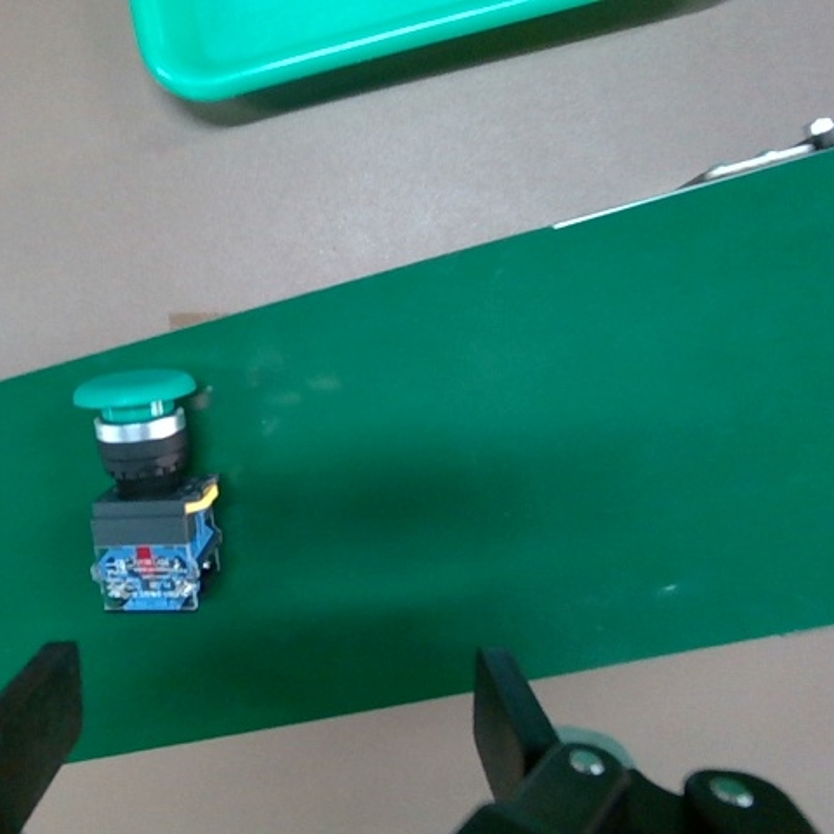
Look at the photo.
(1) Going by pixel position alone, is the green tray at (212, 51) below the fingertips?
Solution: No.
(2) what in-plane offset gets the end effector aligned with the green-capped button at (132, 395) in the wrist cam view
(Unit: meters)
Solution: It needs 0.051 meters to the left and 0.061 meters up.
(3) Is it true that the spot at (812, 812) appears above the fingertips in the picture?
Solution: No.
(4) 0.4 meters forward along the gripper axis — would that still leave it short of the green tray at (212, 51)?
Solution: no
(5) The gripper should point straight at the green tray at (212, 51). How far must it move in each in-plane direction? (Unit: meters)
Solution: 0.037 meters to the left and 0.203 meters up should do it.
